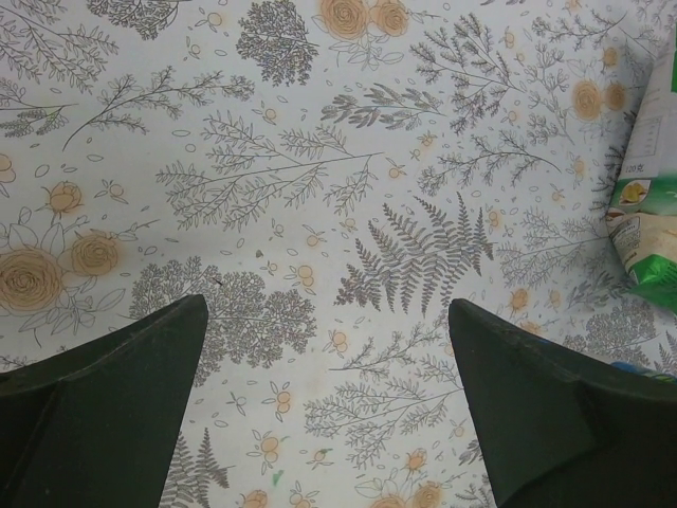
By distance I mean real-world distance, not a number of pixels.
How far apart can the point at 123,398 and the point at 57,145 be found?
0.749ft

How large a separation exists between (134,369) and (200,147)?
0.218 m

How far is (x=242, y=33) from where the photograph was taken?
0.954ft

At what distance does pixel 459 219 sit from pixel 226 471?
0.274 meters

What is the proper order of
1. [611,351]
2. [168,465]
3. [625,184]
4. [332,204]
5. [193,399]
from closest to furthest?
1. [168,465]
2. [193,399]
3. [332,204]
4. [625,184]
5. [611,351]

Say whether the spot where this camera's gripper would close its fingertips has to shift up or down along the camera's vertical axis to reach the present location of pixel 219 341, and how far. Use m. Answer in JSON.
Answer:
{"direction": "down", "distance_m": 0.041}

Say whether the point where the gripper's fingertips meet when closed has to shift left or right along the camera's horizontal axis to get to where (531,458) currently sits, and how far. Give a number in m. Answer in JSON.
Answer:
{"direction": "right", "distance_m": 0.045}

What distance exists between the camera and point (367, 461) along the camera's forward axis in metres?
0.341

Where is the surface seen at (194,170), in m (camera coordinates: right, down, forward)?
(-0.093, -0.060, 0.284)

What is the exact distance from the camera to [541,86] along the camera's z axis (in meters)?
0.386

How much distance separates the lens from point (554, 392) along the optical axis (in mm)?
80

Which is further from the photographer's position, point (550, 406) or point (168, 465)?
point (168, 465)

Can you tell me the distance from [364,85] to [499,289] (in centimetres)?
21.6

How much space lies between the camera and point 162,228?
27.9 centimetres

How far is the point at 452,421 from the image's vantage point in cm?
36.9

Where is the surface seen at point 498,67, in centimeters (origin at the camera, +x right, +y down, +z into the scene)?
(15.1, -17.1, 36.8)

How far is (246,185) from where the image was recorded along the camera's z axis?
29.7cm

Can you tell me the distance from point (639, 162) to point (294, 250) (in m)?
0.345

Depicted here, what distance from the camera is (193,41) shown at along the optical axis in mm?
280

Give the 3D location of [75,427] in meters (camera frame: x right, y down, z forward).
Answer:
(-0.047, 0.031, 0.075)

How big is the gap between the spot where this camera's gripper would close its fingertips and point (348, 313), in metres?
0.182

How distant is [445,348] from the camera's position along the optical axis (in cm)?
36.2

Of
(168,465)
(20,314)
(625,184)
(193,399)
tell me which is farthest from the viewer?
(625,184)

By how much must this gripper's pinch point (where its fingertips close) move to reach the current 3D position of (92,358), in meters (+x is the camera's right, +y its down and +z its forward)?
(-0.050, 0.004, -0.060)

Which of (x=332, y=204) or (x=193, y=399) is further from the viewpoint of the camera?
(x=332, y=204)

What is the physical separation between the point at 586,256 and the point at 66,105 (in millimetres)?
464

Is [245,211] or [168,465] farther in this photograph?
[245,211]
